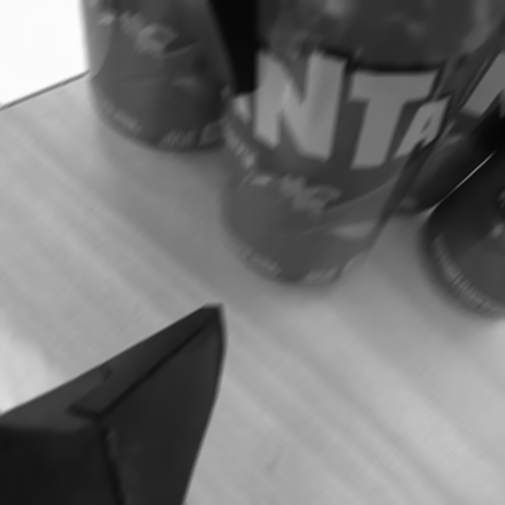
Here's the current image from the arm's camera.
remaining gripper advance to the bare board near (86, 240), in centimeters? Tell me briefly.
Looks like 6.5 centimeters.
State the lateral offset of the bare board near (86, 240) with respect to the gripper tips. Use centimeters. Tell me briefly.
For the bare board near (86, 240): 9.8 centimeters to the left.
